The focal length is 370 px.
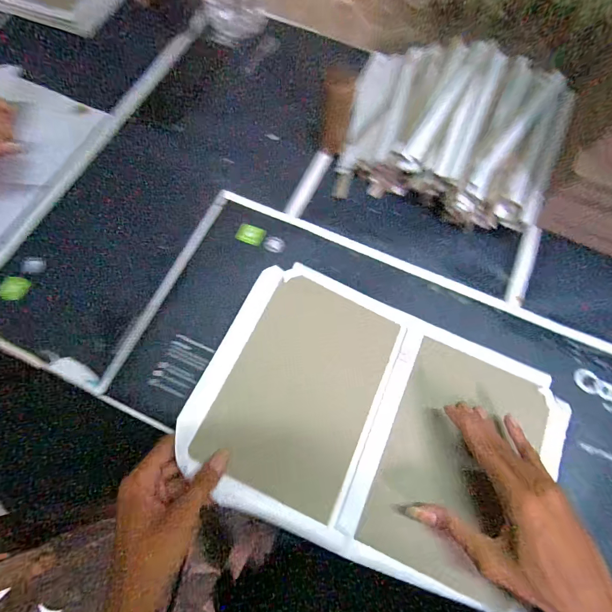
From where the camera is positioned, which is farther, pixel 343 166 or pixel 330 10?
pixel 330 10

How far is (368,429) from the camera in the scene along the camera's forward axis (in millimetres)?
376

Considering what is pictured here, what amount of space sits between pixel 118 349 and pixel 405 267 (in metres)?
0.341

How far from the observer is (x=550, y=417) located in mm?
383

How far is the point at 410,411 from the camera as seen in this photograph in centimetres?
38.9

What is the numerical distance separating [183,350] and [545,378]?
391 millimetres

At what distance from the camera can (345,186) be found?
47.5 cm

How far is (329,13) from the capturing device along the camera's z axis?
58.7cm

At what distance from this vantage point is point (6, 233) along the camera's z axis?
0.443 m

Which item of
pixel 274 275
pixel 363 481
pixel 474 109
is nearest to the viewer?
pixel 363 481

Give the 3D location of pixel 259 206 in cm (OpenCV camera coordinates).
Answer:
(-5.9, -12.5, 46.2)

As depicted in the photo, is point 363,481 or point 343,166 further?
point 343,166

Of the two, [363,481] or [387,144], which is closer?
[363,481]

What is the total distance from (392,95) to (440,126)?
0.095 metres

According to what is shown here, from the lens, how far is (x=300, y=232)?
451 mm

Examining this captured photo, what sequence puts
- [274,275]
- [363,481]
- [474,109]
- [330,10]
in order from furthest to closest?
1. [330,10]
2. [474,109]
3. [274,275]
4. [363,481]

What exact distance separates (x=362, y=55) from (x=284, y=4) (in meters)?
0.178

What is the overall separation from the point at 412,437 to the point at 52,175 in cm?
53.8

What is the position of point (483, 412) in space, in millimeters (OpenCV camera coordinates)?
(179, 108, 371)

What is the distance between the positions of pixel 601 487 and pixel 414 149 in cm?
40.6

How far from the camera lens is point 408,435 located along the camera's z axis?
15.03 inches

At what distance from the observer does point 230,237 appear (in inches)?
17.72

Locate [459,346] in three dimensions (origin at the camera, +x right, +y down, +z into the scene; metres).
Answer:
(0.170, 0.045, 0.409)
